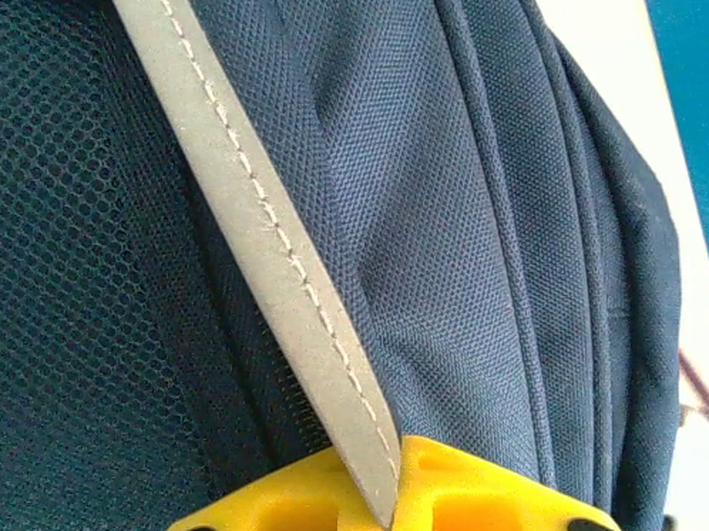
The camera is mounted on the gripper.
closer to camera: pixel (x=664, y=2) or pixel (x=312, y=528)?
Pixel (x=312, y=528).

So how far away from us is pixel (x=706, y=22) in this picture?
0.588 metres.

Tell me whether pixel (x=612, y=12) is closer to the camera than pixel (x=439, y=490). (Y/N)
N.

